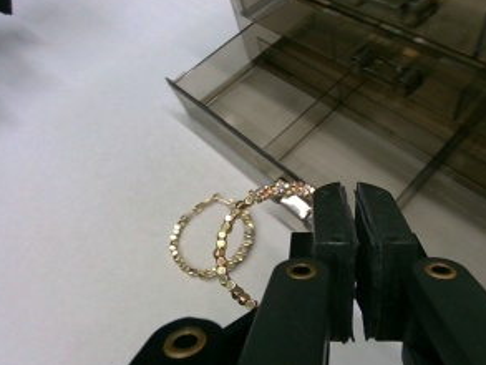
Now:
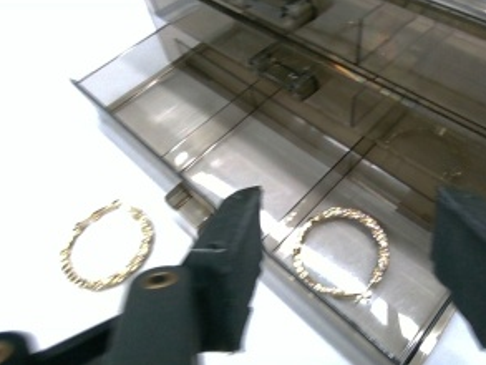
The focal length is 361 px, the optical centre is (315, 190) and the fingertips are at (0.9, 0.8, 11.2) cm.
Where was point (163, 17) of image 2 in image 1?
[249, 16]
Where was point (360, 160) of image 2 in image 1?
[452, 153]
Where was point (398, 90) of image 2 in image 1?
out of view
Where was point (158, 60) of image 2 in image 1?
[240, 59]
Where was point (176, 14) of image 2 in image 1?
[262, 11]
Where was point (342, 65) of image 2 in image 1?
[454, 58]
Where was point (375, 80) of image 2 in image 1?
out of view
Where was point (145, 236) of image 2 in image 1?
[246, 228]
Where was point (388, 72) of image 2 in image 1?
out of view
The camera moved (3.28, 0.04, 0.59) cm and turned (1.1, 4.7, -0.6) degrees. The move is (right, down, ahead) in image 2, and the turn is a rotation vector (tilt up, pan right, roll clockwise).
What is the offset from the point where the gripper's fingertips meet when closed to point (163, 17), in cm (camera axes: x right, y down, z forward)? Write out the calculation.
In image 1: (249, 16)
Lens distortion: small
Corrected for the turn = (249, 16) rotated by (-1.1, -4.7, 0.6) degrees = (220, 21)
Disparity in x = 220 − 163 = 57 px
Pixels from centre = 220 − 315 = -95 px
Depth = (focal length × move right − pixels from centre × move ahead) ÷ disparity = (361 × 3.28 − (-95) × 0.59) ÷ 57 = (1184.08 − (-56.05)) ÷ 57 = 1240.13 ÷ 57 = 21.8 cm
Right of the camera = (x − centre x) × depth ÷ focal length = (163 − 315) × 21.8 ÷ 361 = -9.2 cm
Down from the camera = (y − centre y) × depth ÷ focal length = (17 − 190) × 21.8 ÷ 361 = -10.4 cm
From the fingertips = (right, down, depth) − fingertips = (-9.2, -10.4, 21.8) − (0.9, 0.8, 11.2) = (-10.1, -11.2, 10.6) cm
Between the fingers? no
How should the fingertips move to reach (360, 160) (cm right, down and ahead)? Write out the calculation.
In image 1: (452, 153)
Lens distortion: small
Corrected for the turn = (452, 153) rotated by (-1.1, -4.7, 0.6) degrees = (419, 162)
Disparity in x = 419 − 360 = 59 px
Pixels from centre = 419 − 315 = 104 px
Depth = (focal length × move right − pixels from centre × move ahead) ÷ disparity = (361 × 3.28 − 104 × 0.59) ÷ 59 = (1184.08 − 61.36) ÷ 59 = 1122.72 ÷ 59 = 19.0 cm
Right of the camera = (x − centre x) × depth ÷ focal length = (360 − 315) × 19.0 ÷ 361 = 2.4 cm
Down from the camera = (y − centre y) × depth ÷ focal length = (160 − 190) × 19.0 ÷ 361 = -1.6 cm
From the fingertips = (right, down, depth) − fingertips = (2.4, -1.6, 19.0) − (0.9, 0.8, 11.2) = (1.5, -2.4, 7.8) cm
Between the fingers? no
